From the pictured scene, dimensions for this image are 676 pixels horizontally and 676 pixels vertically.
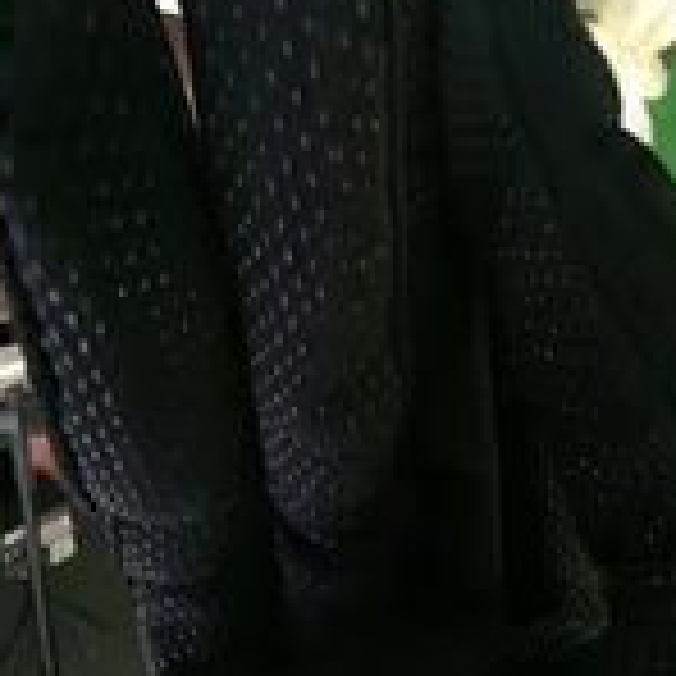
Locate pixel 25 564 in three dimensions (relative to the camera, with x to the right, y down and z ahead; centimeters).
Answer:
(-39.1, 16.0, 68.3)

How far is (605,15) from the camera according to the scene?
7.56 inches

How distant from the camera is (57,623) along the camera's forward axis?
704 millimetres

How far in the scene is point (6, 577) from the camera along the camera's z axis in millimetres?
681

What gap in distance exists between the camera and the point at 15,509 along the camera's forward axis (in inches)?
26.79

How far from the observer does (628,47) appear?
18.5 centimetres

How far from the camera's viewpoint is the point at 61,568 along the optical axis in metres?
0.715

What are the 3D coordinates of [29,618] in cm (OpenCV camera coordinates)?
(-38.7, 20.0, 68.6)

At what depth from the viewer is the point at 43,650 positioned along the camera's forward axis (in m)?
0.683

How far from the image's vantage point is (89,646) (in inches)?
28.50

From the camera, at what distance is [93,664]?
2.375ft
